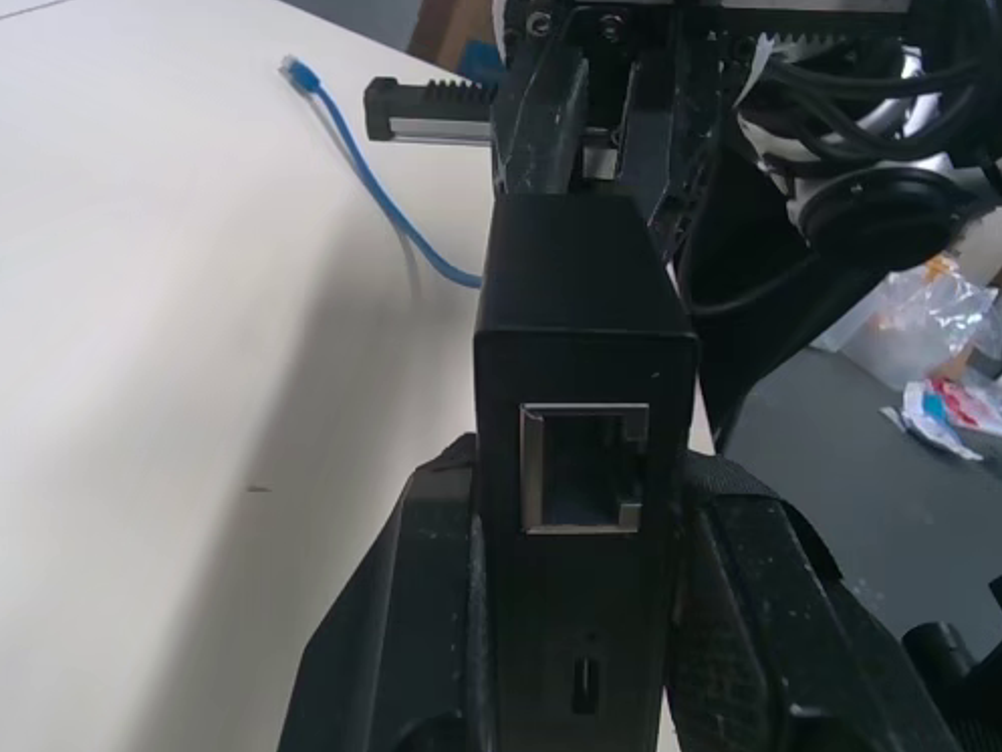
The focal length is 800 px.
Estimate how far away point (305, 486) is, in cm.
23.3
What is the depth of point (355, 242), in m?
0.35
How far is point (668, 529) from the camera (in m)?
0.08
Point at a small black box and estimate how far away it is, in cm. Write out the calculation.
Position in the image: (577, 456)
Opposite edges: (480, 483), (678, 483)
Span in the image = 678 - 480 = 198 px
True span: about 1.9 cm
Depth = focal length * true span / span in the image = 800 * 1.9 / 198 = 7.7 cm
